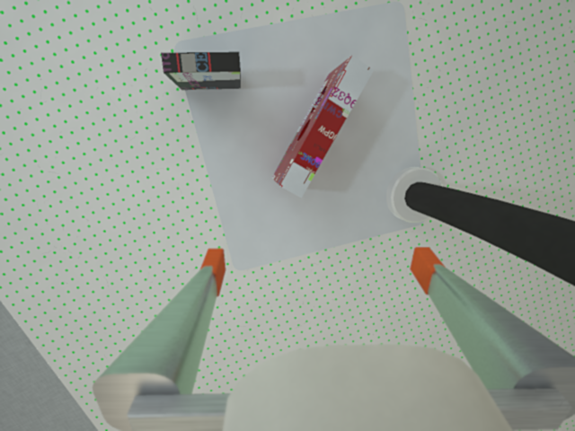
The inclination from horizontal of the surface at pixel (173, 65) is 0 deg.
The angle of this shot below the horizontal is 75 deg.
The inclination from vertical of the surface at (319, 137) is 90 deg.
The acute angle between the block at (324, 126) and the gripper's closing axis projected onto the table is 61 deg.
